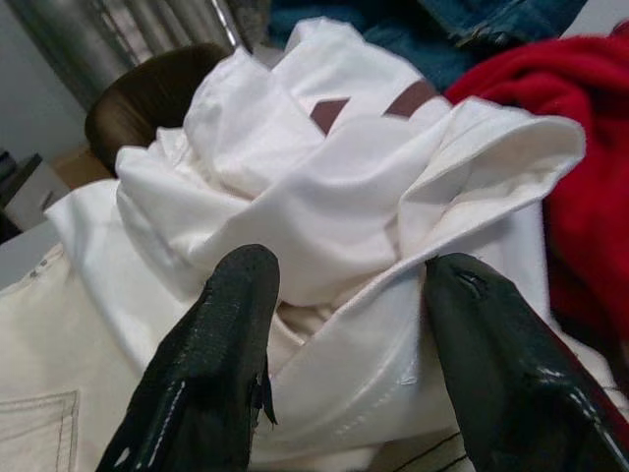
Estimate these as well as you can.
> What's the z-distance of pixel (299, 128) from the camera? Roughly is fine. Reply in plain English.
Measured from the camera, pixel (299, 128) is 8 in away.
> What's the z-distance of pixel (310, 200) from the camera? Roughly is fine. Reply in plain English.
Measured from the camera, pixel (310, 200) is 4 in away.
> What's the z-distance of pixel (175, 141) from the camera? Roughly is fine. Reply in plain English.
Measured from the camera, pixel (175, 141) is 10 in away.
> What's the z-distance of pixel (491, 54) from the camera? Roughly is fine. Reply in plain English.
Measured from the camera, pixel (491, 54) is 9 in away.
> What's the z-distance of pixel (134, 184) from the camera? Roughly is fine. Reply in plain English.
Measured from the camera, pixel (134, 184) is 8 in away.
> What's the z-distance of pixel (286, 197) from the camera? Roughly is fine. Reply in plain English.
Measured from the camera, pixel (286, 197) is 4 in away.
